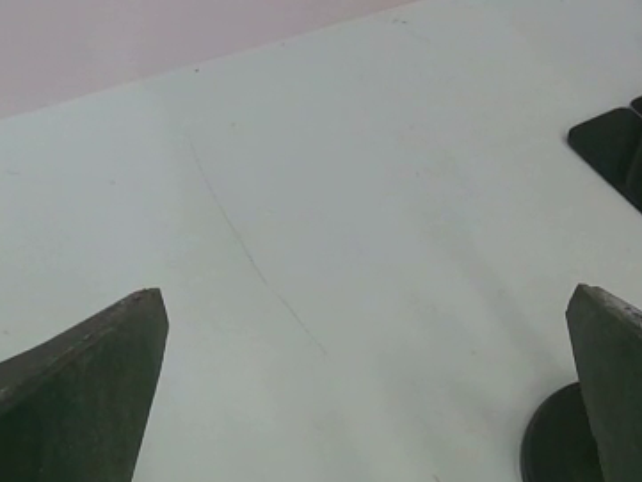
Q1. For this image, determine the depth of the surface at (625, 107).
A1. 23.6 inches.

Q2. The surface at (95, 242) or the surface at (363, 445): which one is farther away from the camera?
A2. The surface at (95, 242).

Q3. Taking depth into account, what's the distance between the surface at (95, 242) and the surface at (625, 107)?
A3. 18.3 inches.

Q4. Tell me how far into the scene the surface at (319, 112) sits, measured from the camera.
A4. 24.8 inches.

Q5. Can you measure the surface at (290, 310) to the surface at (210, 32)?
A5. 12.2 inches.

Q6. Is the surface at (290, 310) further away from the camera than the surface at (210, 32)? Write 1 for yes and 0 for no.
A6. 0

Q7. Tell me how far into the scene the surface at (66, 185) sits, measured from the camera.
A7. 23.3 inches.

